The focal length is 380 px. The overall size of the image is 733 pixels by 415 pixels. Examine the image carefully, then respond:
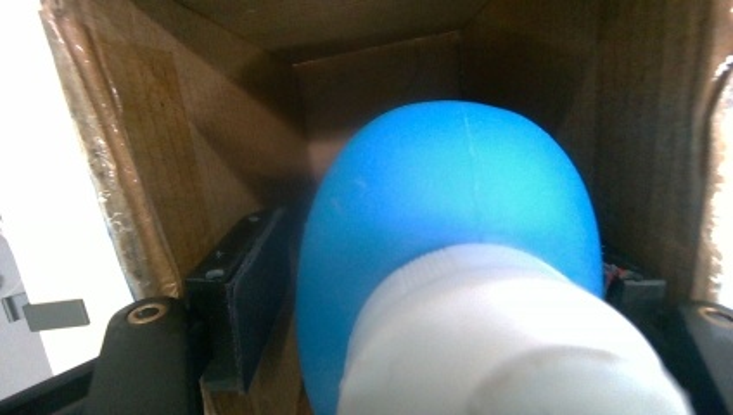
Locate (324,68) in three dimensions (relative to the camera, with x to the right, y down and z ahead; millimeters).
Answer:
(-23, -78, 208)

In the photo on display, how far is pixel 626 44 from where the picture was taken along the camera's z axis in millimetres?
78

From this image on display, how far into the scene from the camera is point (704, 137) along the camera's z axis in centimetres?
6.4

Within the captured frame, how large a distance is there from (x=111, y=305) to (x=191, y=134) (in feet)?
0.815

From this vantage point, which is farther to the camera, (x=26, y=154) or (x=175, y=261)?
(x=26, y=154)

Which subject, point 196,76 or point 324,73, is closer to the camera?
point 196,76

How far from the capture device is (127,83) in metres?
0.068

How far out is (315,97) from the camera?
212mm

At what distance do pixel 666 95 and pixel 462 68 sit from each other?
0.142 m

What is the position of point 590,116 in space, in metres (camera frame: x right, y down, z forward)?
(0.058, -0.023, 0.095)

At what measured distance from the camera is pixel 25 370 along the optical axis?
289 millimetres

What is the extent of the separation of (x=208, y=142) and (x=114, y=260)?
229mm

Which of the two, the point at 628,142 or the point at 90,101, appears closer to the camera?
the point at 90,101

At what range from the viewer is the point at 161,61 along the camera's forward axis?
3.14 inches

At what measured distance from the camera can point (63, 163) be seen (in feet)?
0.810

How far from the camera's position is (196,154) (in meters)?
0.089

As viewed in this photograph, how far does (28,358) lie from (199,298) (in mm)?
330

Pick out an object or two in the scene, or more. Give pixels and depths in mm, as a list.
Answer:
- blue bottle [450, 234]: 67 mm
